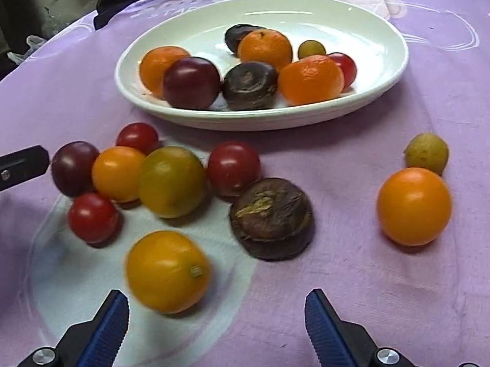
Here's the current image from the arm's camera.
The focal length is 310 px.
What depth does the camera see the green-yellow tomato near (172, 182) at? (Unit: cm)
15.3
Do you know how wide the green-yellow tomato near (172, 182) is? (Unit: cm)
3.7
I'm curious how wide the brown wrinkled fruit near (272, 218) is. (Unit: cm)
4.0
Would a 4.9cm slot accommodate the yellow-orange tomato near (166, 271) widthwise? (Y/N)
Y.
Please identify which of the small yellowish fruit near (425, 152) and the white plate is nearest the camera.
small yellowish fruit
